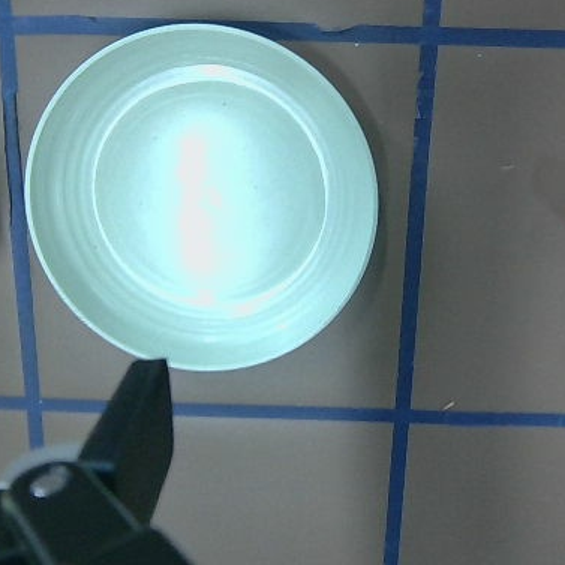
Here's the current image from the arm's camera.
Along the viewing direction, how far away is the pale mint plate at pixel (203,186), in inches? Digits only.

16.0

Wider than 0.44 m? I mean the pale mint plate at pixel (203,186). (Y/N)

N

